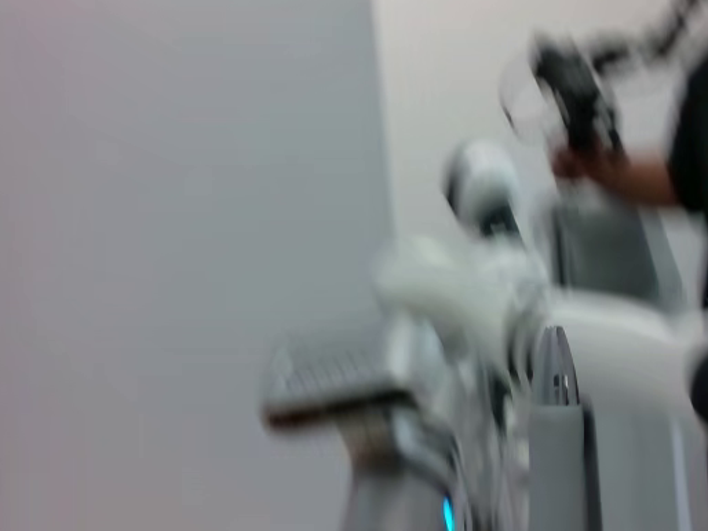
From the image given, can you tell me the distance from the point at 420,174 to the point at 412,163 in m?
0.046

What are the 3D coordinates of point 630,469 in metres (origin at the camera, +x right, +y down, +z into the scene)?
(0.630, 0.468, 1.937)

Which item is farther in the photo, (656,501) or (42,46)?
(656,501)

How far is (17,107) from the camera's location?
77.8 centimetres

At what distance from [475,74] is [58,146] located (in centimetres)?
220.5

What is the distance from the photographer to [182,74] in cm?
77.1

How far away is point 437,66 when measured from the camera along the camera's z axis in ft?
9.218

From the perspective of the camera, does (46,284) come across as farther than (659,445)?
No

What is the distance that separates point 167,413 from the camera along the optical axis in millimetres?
772

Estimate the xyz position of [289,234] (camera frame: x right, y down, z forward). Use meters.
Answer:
(-0.059, -0.029, 0.769)

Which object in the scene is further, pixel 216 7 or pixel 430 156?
pixel 430 156

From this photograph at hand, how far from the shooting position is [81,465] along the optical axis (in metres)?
0.772

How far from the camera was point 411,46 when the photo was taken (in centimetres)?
281.4

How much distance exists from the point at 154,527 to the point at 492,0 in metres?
2.419

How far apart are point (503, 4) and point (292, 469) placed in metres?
2.366

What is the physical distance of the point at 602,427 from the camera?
1.941 meters

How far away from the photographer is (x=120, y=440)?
2.534 feet

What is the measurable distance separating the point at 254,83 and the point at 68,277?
0.248 m

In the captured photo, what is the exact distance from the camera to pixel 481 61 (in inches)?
110.56

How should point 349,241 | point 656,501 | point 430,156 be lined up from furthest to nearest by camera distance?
point 430,156, point 656,501, point 349,241

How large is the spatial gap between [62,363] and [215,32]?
1.101 ft

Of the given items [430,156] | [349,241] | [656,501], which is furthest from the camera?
[430,156]

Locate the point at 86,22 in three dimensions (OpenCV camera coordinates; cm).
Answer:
(-24.6, -22.3, 77.4)
